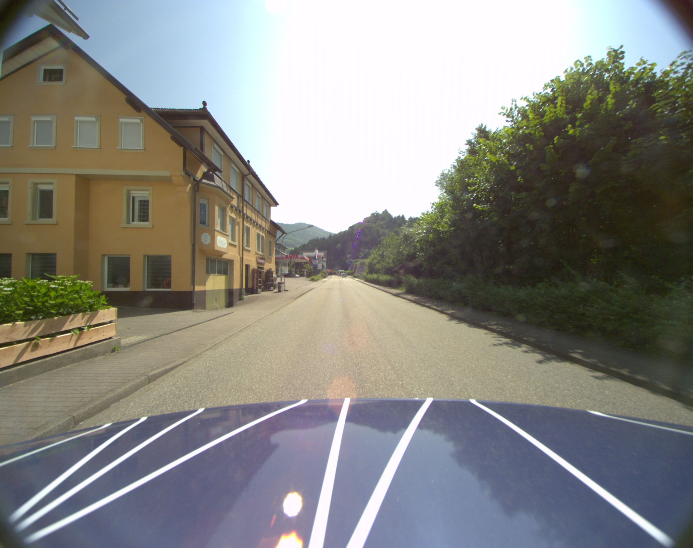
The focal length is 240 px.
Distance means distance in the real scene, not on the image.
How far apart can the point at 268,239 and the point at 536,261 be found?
20.1 metres

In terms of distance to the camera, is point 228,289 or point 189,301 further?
point 228,289

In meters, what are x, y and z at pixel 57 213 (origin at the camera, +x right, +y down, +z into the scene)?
(-11.67, -2.54, 9.79)

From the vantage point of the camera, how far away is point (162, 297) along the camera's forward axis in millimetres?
10542

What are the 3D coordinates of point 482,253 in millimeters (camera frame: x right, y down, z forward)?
(7951, -1351, 14338)

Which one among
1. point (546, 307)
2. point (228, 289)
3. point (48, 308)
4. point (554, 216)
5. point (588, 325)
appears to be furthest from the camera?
point (228, 289)

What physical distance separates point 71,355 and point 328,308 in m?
8.90

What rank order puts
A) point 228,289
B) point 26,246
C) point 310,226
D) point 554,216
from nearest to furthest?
point 554,216, point 26,246, point 228,289, point 310,226

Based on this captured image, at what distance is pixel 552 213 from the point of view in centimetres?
779

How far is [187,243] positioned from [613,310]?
45.6 feet

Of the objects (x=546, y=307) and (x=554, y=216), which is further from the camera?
(x=554, y=216)

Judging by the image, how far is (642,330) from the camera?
4636mm

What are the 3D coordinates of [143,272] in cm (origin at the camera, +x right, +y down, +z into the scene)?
(-892, -20, 1060)

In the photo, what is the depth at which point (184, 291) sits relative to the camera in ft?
34.7

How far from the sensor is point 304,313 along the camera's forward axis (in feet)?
35.3

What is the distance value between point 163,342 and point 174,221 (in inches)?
269

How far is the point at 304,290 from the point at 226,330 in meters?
15.5

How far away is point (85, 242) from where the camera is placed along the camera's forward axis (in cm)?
1032

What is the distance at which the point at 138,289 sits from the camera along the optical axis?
10.5 meters

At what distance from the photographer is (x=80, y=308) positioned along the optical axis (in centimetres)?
411

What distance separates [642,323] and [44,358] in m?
10.1

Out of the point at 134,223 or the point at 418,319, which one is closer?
the point at 418,319

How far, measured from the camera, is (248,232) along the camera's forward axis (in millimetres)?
18012
